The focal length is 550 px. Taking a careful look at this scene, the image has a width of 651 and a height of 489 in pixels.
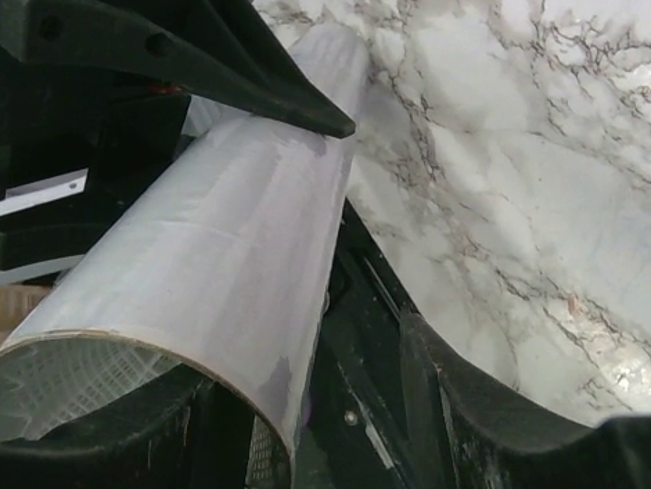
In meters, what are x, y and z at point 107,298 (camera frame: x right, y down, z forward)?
(-0.042, 0.011, 0.108)

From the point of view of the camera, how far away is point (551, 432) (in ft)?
0.22

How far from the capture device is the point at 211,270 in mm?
123

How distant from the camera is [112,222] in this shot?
0.23 m

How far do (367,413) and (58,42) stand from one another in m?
0.34

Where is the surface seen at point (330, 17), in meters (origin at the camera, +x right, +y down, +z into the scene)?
(0.005, -0.211, 0.507)

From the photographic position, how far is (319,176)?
193 mm

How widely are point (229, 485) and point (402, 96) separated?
37.4 cm

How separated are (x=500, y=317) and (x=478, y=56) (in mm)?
187

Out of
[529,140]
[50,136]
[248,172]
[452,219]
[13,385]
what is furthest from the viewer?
[452,219]

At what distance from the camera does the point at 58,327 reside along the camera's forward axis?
0.10 metres

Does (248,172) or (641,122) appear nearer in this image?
(248,172)

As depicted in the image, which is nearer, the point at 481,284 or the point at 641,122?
the point at 641,122

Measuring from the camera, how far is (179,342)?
0.10 meters

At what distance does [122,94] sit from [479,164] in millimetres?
242

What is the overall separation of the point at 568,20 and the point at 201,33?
0.25 metres

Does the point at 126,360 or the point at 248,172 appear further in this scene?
the point at 248,172

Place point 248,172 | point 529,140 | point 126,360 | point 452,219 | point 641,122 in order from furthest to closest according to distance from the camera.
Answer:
point 452,219 → point 529,140 → point 641,122 → point 248,172 → point 126,360

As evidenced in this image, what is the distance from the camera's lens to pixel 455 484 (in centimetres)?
7.2

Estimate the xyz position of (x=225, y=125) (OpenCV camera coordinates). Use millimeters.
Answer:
(-37, -44, 206)

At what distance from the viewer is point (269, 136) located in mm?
197

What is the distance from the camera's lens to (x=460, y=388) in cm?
8.9

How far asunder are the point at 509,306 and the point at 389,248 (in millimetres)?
110
